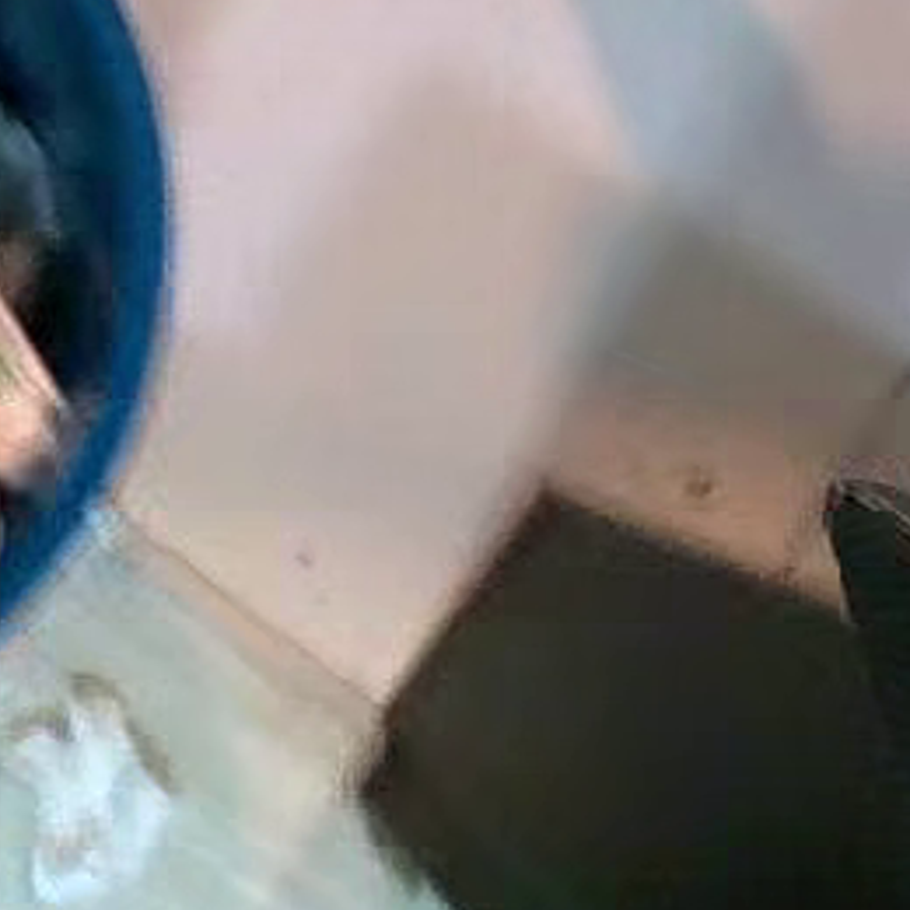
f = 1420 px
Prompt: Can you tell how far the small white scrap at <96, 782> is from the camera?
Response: 64.5 centimetres.

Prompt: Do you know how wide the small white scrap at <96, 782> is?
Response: 6.0 centimetres.

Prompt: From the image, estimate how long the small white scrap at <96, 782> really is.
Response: 10.0 centimetres.

